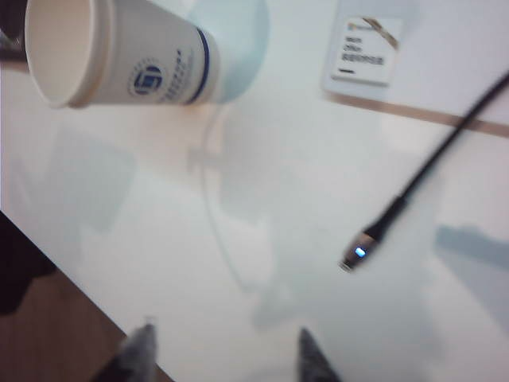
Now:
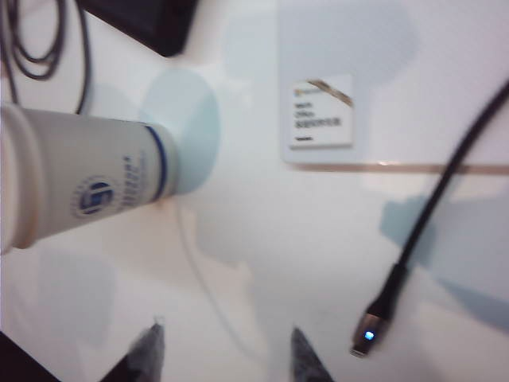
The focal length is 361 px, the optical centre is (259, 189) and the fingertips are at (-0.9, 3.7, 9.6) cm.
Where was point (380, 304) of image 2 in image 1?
[376, 228]
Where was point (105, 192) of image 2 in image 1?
[156, 78]
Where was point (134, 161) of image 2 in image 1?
[183, 57]
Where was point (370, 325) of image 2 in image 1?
[363, 243]
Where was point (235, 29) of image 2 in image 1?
out of view
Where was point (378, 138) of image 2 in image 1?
[412, 84]
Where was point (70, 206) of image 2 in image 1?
[127, 80]
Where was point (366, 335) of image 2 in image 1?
[357, 251]
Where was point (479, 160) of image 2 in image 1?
[493, 118]
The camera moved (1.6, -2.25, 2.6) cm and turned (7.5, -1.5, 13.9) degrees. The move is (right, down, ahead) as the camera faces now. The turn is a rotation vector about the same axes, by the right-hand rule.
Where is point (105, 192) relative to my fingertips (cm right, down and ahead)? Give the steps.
In image 1: (156, 78)
Lens distortion: small
Corrected for the turn = (156, 78) rotated by (-7.5, 1.5, -13.9) degrees = (151, 154)
Parallax in x = 151 − 105 = 46 px
Pixels from centre = 151 − 259 = -108 px
Depth = (focal length × move right − pixels from centre × move ahead) / parallax = (361 × 1.6 − (-108) × 2.6) / 46 = (577.6 − (-280.8)) / 46 = 858.4 / 46 = 18.7 cm
Right of the camera = (x − centre x) × depth / focal length = (105 − 259) × 18.7 / 361 = -8.0 cm
Down from the camera = (y − centre y) × depth / focal length = (192 − 189) × 18.7 / 361 = 0.2 cm
From the fingertips = (right, down, depth) − fingertips = (-8.0, 0.2, 18.7) − (-0.9, 3.7, 9.6) = (-7.1, -3.5, 9.1) cm
Between the fingers? no
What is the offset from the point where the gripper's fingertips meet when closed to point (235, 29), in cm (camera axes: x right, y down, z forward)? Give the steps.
In image 1: out of view, so can't triangulate
Estimated depth ≈ 18.8 cm
Right of the camera = (x − centre x) × depth / focal length = (235 − 259) × 18.8 / 361 = -1.2 cm
Down from the camera = (y − centre y) × depth / focal length = (29 − 189) × 18.8 / 361 = -8.3 cm
From the fingertips = (right, down, depth) − fingertips = (-1.2, -8.3, 18.8) − (-0.9, 3.7, 9.6) = (-0.3, -12.0, 9.2) cm
Between the fingers? no
